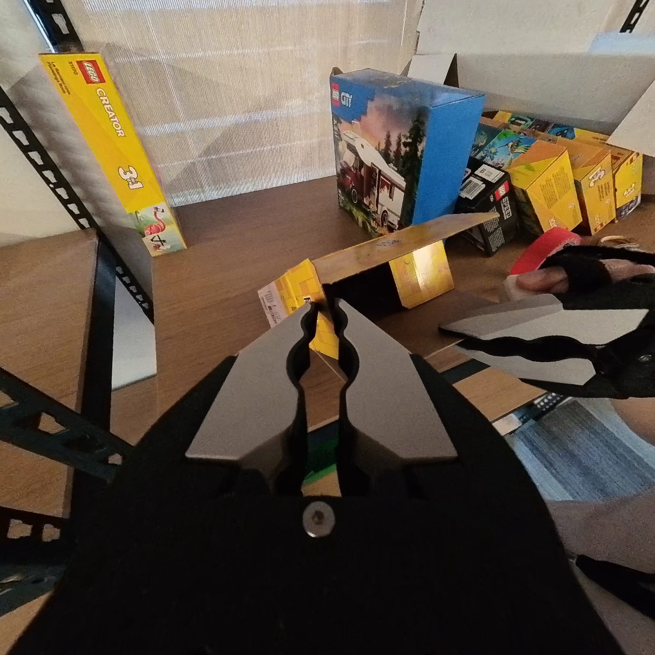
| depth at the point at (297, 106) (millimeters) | 605 |
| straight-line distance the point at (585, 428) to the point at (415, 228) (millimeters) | 1880 |
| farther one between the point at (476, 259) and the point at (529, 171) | point at (476, 259) |
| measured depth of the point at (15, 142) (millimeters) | 467 |
